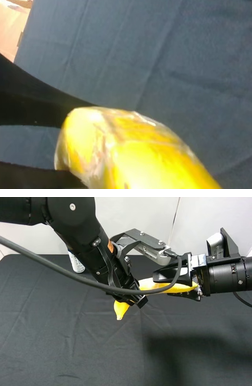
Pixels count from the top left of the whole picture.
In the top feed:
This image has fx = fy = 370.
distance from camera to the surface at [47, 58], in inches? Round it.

23 in

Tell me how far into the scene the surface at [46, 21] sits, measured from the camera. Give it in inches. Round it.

25 in

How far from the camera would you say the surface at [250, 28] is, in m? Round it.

0.34 m

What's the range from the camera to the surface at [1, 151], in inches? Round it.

25 in

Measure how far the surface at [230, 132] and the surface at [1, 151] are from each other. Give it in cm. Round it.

44 cm

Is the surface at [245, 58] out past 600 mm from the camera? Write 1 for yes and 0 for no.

0

